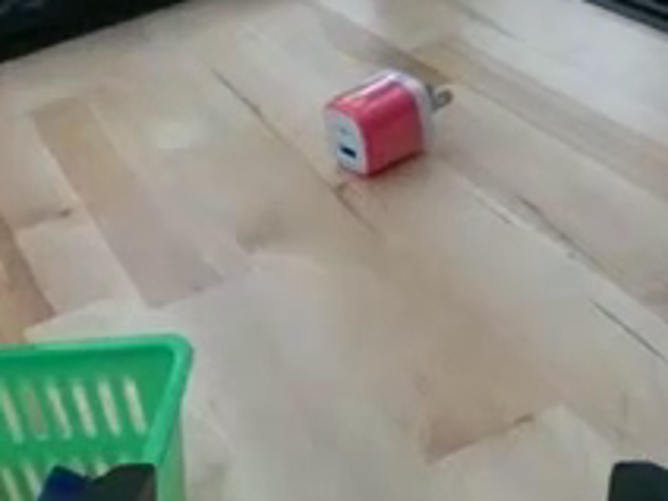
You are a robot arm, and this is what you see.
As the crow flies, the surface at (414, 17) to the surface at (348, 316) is 254 millimetres.
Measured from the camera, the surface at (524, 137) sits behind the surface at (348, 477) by 143 millimetres.
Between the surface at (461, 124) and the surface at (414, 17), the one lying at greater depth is the surface at (414, 17).
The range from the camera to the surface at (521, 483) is 266 millimetres.
